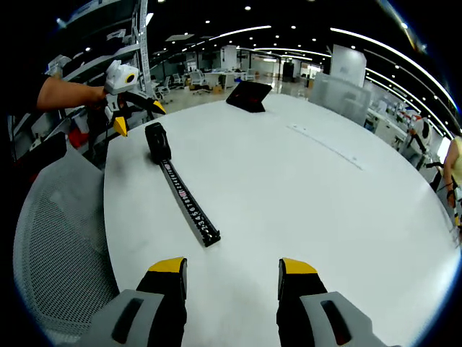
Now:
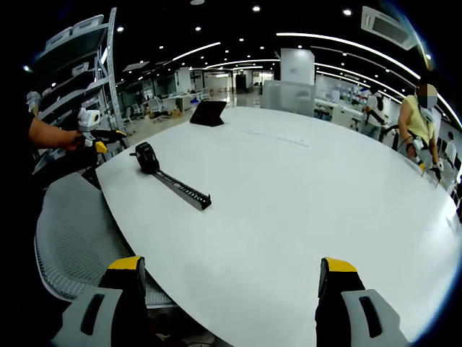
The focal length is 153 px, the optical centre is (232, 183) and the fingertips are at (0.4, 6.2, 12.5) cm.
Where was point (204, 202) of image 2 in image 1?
[210, 237]
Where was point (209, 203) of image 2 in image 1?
[217, 239]
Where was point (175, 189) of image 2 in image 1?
[178, 198]
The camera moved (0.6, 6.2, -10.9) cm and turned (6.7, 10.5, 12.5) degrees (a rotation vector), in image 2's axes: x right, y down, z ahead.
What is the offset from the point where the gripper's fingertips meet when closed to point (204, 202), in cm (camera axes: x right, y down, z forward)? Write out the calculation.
Same point in image 1: (210, 237)
Lens distortion: small
Corrected for the turn = (210, 237) rotated by (-6.7, -10.5, -12.5) degrees = (194, 268)
Shift in y = 268 - 202 = 66 px
Pixels from centre = 268 - 183 = 85 px
Depth = (focal length * move down - pixels from centre * move ahead) / shift = (153 * 6.2 - 85 * (-10.9)) / 66 = (948.6 - (-926.5)) / 66 = 1875.1 / 66 = 28.4 cm
Right of the camera = (x - centre x) * depth / focal length = (204 - 232) * 28.4 / 153 = -5.2 cm
Down from the camera = (y - centre y) * depth / focal length = (202 - 183) * 28.4 / 153 = 3.5 cm
Offset = (right, down, depth) - fingertips = (-5.2, 3.5, 28.4) - (0.4, 6.2, 12.5) = (-5.6, -2.7, 15.9) cm
If I closed now, would that point be between the fingertips? no
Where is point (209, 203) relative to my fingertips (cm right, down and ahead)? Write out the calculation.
Same point in image 1: (217, 239)
Lens distortion: small
Corrected for the turn = (217, 239) rotated by (-6.7, -10.5, -12.5) degrees = (202, 268)
Shift in y = 268 - 203 = 65 px
Pixels from centre = 268 - 183 = 85 px
Depth = (focal length * move down - pixels from centre * move ahead) / shift = (153 * 6.2 - 85 * (-10.9)) / 65 = (948.6 - (-926.5)) / 65 = 1875.1 / 65 = 28.8 cm
Right of the camera ~ -4.5 cm
Down from the camera ~ 3.7 cm
Offset = (right, down, depth) - fingertips = (-4.5, 3.7, 28.8) - (0.4, 6.2, 12.5) = (-4.9, -2.5, 16.3) cm
If I closed now, would that point be between the fingertips? no
